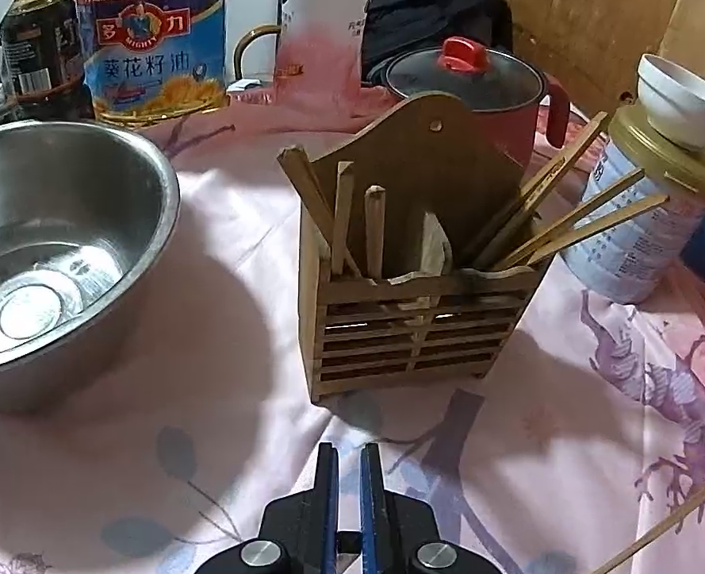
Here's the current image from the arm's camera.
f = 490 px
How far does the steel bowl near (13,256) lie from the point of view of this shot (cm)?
36.9 cm
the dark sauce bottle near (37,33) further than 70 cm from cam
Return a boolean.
false
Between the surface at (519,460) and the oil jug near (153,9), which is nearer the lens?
the surface at (519,460)
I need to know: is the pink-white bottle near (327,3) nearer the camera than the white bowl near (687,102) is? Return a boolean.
false
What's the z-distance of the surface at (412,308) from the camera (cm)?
28.7 cm
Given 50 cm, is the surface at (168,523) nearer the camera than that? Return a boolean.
true
